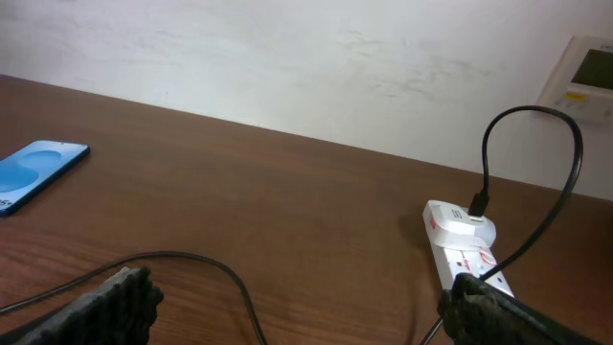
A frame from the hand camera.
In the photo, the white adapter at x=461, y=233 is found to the right of the gripper.
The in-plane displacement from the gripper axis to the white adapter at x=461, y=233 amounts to 7 in right and 5 in down.
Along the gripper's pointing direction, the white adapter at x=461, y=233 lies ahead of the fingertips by 8 in.
